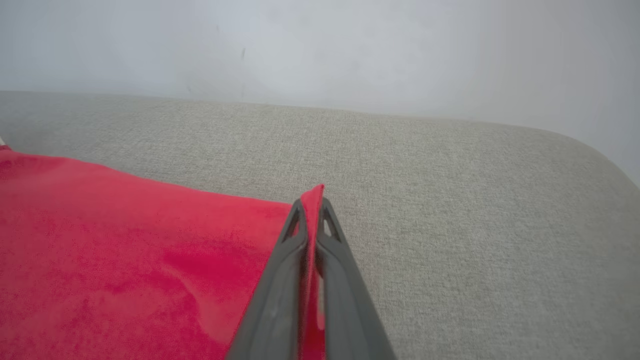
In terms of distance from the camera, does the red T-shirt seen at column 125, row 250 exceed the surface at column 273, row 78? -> No
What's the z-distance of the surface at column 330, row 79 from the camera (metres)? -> Around 0.385 m
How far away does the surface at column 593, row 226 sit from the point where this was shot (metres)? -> Around 0.177 m
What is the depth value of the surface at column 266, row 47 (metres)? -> Around 0.365 m
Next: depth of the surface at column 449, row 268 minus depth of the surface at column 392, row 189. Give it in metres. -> Around -0.040 m
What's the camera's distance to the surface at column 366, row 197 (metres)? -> Around 0.182 m
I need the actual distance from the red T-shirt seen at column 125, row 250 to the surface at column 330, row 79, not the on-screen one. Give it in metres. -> Around 0.351 m
